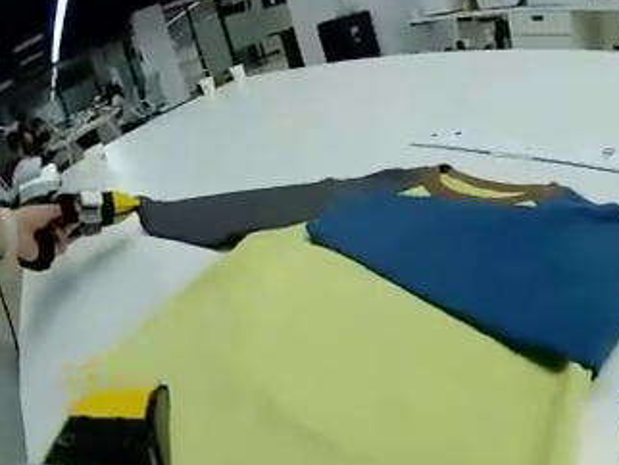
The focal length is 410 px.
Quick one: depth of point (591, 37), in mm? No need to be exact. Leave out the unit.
1810
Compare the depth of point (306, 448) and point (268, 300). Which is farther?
point (268, 300)
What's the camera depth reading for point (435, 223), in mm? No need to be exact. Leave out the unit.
326
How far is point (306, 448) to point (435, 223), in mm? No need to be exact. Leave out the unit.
209
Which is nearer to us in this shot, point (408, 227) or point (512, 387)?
point (512, 387)
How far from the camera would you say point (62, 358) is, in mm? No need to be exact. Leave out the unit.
352
